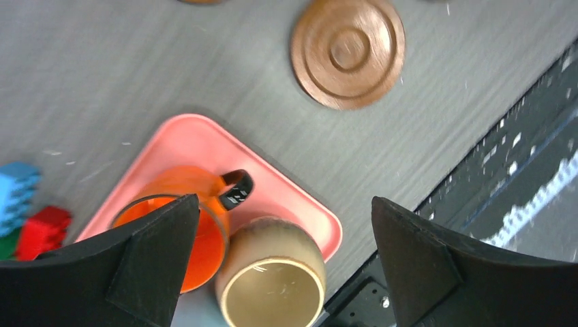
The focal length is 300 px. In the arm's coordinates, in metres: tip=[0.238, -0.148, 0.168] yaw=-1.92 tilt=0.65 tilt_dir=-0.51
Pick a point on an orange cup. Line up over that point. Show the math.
Orange cup: at (185, 180)
Where the gripper would land: (268, 147)
Offset right in the picture ≈ -0.073 m
Offset up in the picture ≈ -0.017 m
Picture right, in the arm's axes = (cos(yaw), sin(yaw)) = (cos(-1.92), sin(-1.92)) = (-0.342, -0.940)
Picture up, in the arm's axes = (-sin(yaw), cos(yaw)) = (0.940, -0.342)
Move = offset right × picture right + offset up × picture up = -0.073 × (-0.342, -0.940) + (-0.017) × (0.940, -0.342) = (0.009, 0.074) m
Goal = tip + move = (0.238, -0.148) + (0.009, 0.074) = (0.247, -0.074) m
Length of the move = √(0.009² + 0.074²) = 0.075 m
Lined up before moving (within 0.02 m)? 0.075 ≥ 0.02, so no
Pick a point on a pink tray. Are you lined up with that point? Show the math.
Pink tray: at (191, 142)
Where the gripper would land: (268, 147)
Offset right in the picture ≈ -0.074 m
Offset up in the picture ≈ 0.008 m
Picture right, in the arm's axes = (cos(yaw), sin(yaw)) = (cos(-1.92), sin(-1.92)) = (-0.342, -0.940)
Picture up, in the arm's axes = (-sin(yaw), cos(yaw)) = (0.940, -0.342)
Move = offset right × picture right + offset up × picture up = -0.074 × (-0.342, -0.940) + 0.008 × (0.940, -0.342) = (0.033, 0.067) m
Goal = tip + move = (0.238, -0.148) + (0.033, 0.067) = (0.271, -0.081) m
Length of the move = √(0.033² + 0.067²) = 0.075 m
Lined up (within 0.02 m)? 0.075 ≥ 0.02, so no
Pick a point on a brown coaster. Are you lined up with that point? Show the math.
Brown coaster: at (347, 43)
Where the gripper would land: (268, 147)
Offset right in the picture ≈ 0.076 m
Offset up in the picture ≈ 0.099 m
Picture right, in the arm's axes = (cos(yaw), sin(yaw)) = (cos(-1.92), sin(-1.92)) = (-0.342, -0.940)
Picture up, in the arm's axes = (-sin(yaw), cos(yaw)) = (0.940, -0.342)
Move = offset right × picture right + offset up × picture up = 0.076 × (-0.342, -0.940) + 0.099 × (0.940, -0.342) = (0.067, -0.105) m
Goal = tip + move = (0.238, -0.148) + (0.067, -0.105) = (0.305, -0.253) m
Length of the move = √(0.067² + (-0.105)²) = 0.125 m
Lined up (within 0.02 m)? 0.125 ≥ 0.02, so no
